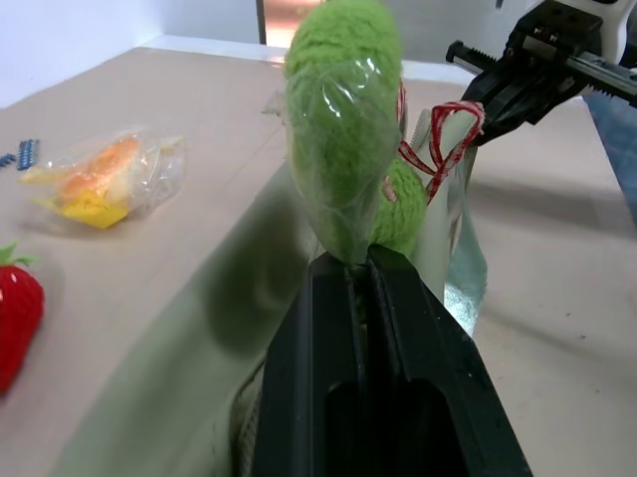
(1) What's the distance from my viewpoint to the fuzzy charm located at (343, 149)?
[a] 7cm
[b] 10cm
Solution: [a] 7cm
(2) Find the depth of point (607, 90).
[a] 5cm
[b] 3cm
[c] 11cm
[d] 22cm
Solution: [d] 22cm
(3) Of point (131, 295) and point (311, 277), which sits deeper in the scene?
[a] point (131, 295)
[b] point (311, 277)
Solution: [a] point (131, 295)
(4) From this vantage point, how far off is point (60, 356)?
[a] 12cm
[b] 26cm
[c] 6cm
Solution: [b] 26cm
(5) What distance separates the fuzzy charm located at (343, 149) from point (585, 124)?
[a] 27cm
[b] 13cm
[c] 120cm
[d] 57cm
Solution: [d] 57cm
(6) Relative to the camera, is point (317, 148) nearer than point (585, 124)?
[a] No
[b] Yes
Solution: [b] Yes
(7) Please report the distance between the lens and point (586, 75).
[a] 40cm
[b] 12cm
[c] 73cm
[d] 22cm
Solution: [d] 22cm
